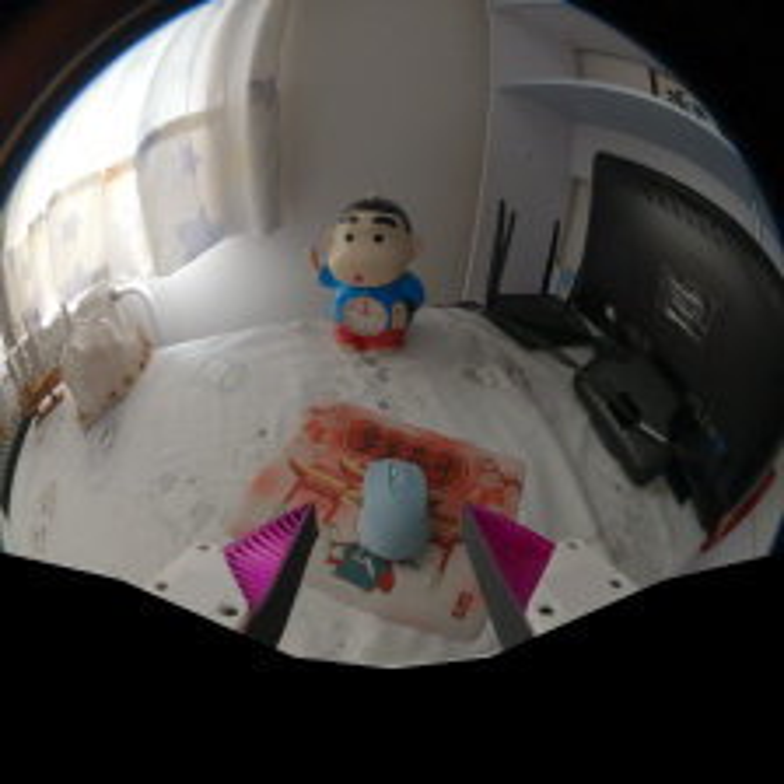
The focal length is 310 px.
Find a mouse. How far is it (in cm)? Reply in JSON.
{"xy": [393, 523], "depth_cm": 23.1}
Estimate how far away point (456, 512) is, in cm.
28.0
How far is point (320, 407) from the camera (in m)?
0.366
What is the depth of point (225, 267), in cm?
58.8
